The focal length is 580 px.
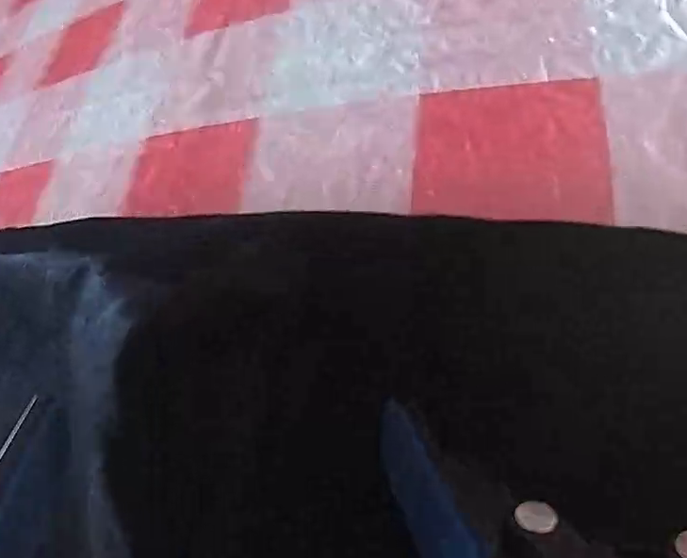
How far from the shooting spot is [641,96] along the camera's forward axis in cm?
15.5

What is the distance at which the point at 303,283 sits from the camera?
0.150 m

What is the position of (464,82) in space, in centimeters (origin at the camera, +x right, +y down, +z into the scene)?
(4.2, -6.4, 18.3)

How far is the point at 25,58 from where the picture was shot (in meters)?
0.336

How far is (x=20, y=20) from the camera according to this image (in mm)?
375

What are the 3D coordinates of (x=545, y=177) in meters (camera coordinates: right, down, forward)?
(0.059, -0.028, 0.160)

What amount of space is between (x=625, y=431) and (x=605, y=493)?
1.4 centimetres

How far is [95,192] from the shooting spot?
0.239 m

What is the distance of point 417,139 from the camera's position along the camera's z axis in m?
0.182

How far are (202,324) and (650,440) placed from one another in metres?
0.110

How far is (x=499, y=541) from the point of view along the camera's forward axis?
3.11 inches

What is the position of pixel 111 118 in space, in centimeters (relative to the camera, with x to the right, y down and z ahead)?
(-11.0, -7.8, 25.8)

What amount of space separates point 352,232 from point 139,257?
0.068 metres

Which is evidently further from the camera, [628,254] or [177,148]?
[177,148]

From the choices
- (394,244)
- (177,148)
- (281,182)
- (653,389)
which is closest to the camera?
(653,389)

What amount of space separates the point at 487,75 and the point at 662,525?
141 mm

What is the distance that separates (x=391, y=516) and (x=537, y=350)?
0.166 feet

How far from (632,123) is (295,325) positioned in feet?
0.376

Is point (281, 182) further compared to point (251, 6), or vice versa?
point (251, 6)

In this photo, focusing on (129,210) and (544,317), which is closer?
(544,317)

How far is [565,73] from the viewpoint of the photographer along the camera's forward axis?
168 millimetres

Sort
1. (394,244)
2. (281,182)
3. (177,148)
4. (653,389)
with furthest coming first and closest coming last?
(177,148)
(281,182)
(394,244)
(653,389)

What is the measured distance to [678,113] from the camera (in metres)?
0.148
